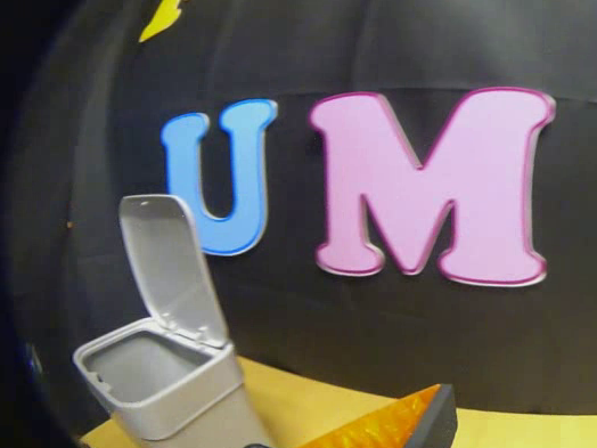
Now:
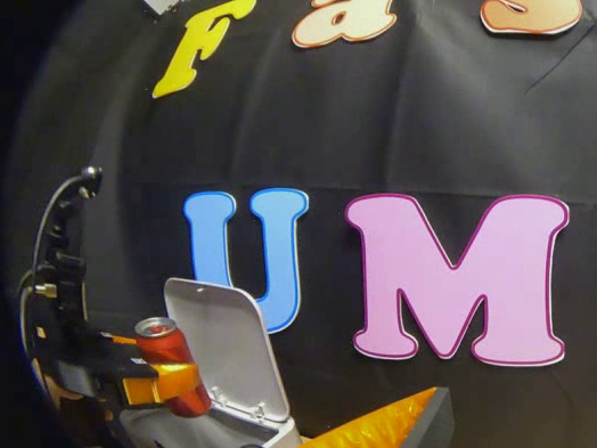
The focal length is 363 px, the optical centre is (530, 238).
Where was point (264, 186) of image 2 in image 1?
[235, 100]
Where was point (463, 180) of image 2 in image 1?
[435, 74]
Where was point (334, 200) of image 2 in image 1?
[300, 104]
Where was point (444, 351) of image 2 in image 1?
[410, 266]
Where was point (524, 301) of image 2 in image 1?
[498, 208]
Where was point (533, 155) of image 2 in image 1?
[516, 47]
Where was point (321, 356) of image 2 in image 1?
[287, 276]
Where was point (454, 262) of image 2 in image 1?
[420, 162]
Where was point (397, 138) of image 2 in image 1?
[368, 38]
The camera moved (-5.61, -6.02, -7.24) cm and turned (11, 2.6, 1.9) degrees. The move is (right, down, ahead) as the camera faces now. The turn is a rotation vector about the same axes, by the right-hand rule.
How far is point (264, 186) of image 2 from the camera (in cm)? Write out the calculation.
Match in image 1: (235, 100)
Lens distortion: too large to triangulate
Depth ≈ 52.1 cm
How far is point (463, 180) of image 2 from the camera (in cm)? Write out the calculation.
Match in image 1: (435, 74)
Lens distortion: too large to triangulate
Depth ≈ 55.3 cm
